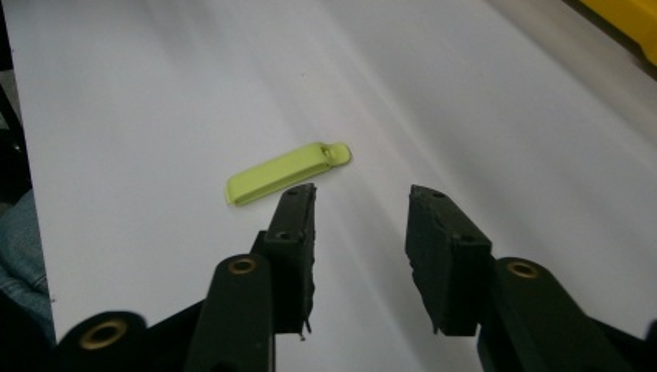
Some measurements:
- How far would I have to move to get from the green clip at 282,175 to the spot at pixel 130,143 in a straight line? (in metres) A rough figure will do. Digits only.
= 0.11
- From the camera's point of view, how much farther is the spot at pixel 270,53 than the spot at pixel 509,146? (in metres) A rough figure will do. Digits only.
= 0.05
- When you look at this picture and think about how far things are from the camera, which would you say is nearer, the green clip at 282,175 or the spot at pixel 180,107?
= green clip at 282,175
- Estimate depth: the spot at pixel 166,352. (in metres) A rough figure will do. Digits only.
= 0.06
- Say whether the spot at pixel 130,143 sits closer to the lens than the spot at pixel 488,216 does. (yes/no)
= No.
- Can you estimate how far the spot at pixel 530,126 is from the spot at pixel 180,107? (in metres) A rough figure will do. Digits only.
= 0.21
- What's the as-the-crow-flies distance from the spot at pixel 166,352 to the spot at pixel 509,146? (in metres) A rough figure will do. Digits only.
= 0.17
